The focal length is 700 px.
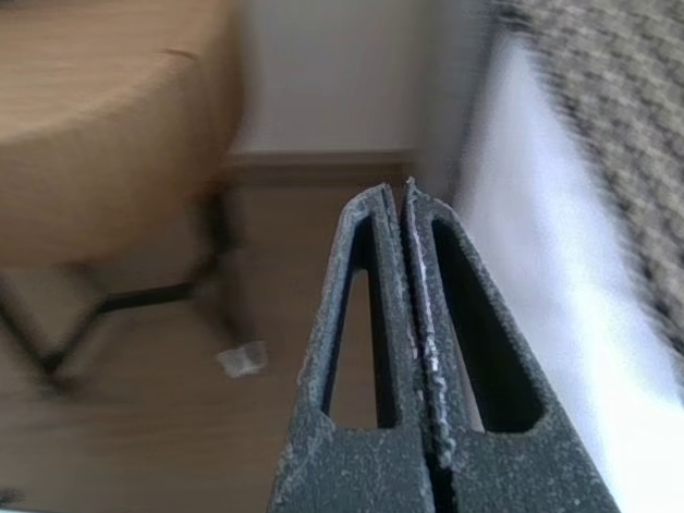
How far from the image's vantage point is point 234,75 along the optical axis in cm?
50.5

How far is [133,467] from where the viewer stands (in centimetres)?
93.9

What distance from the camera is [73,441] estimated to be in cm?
96.5

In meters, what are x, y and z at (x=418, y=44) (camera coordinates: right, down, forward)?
(0.100, -0.280, 0.918)

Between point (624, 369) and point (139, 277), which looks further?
point (139, 277)

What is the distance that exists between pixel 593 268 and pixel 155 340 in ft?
2.56

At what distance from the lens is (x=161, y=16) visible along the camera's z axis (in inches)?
19.75

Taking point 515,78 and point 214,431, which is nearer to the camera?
point 515,78

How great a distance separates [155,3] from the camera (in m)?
0.51

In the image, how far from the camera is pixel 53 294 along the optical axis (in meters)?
1.06

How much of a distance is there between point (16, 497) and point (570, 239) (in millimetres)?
851

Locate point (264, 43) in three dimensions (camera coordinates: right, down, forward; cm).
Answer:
(-10.4, -28.0, 90.9)

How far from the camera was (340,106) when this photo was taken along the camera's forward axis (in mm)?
1010

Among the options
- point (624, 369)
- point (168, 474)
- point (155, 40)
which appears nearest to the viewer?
point (624, 369)

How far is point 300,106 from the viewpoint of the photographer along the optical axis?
1008mm

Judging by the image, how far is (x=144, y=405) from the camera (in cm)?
98.7

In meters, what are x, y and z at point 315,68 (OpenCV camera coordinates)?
(-0.038, -0.255, 0.941)

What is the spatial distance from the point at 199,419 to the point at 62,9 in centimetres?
61.5

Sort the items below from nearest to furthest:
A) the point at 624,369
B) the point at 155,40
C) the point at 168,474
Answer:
the point at 624,369 < the point at 155,40 < the point at 168,474

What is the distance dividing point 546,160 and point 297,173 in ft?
2.36

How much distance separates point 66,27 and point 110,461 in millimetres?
637

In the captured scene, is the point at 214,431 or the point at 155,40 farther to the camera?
the point at 214,431

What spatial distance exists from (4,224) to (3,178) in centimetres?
3.6
